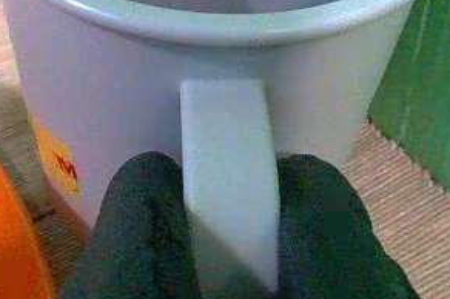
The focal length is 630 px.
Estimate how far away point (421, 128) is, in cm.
16.4
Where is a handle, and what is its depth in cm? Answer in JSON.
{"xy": [228, 148], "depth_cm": 7.9}
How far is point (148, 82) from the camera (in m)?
0.091
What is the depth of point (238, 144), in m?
0.079
